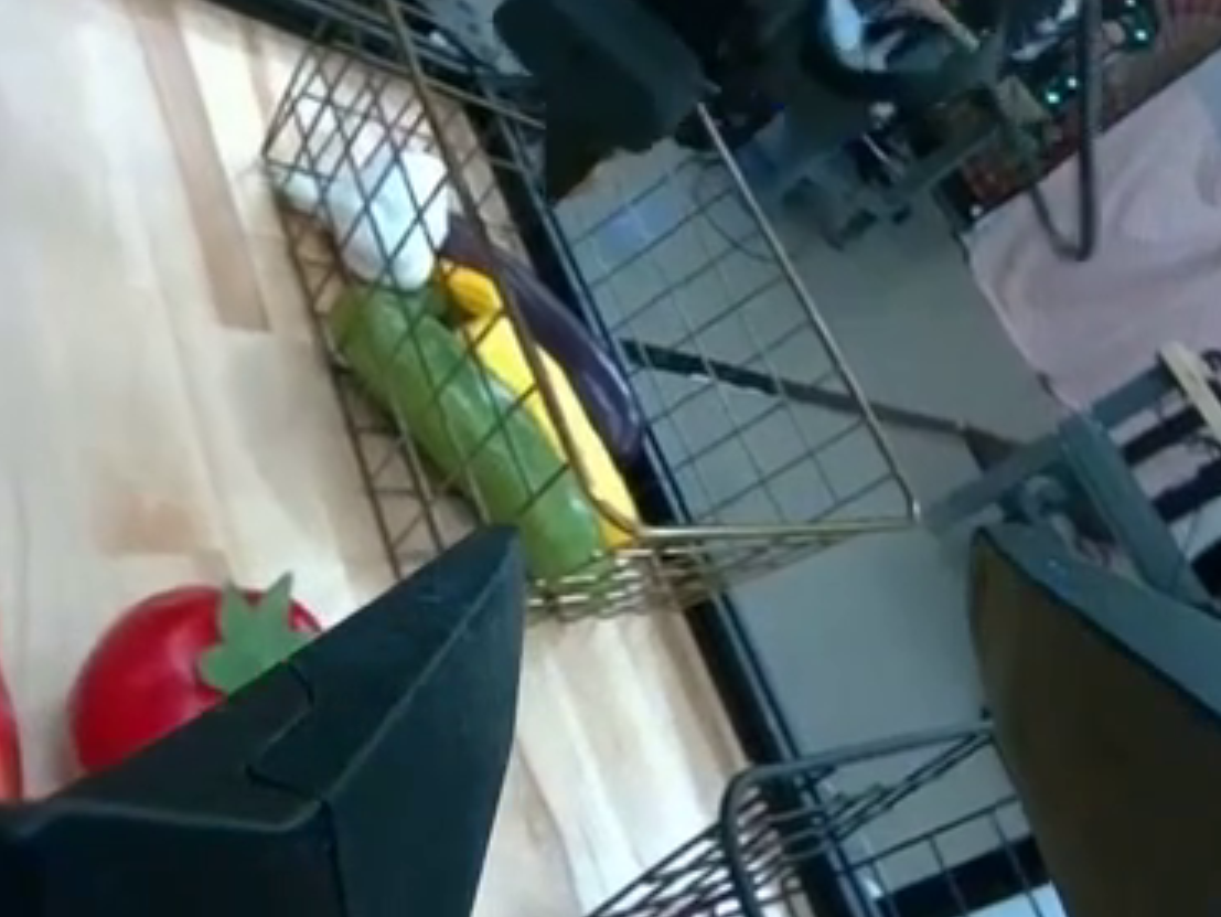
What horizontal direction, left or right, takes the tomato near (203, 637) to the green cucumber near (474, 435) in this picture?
Right

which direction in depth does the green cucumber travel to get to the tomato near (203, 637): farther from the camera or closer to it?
Closer

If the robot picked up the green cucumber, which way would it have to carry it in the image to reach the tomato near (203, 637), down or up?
Down

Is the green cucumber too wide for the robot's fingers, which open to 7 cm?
Nope

